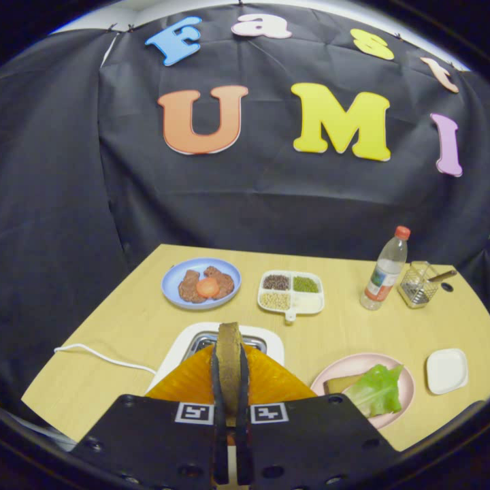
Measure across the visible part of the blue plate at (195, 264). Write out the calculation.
Real span ≈ 20.6 cm
Edge pixels: (161, 283), (241, 283)
Apparent span = 241 - 161 = 80 px
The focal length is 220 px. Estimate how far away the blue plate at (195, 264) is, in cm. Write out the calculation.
Depth = focal length × real span / apparent span = 220 × 20.6 / 80 = 56.6 cm
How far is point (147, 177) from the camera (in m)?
0.690
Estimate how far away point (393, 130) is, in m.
0.512
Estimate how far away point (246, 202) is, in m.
0.744
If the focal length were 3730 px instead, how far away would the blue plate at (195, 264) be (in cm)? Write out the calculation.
Depth = focal length × real span / apparent span = 3730 × 20.6 / 80 = 960.5 cm
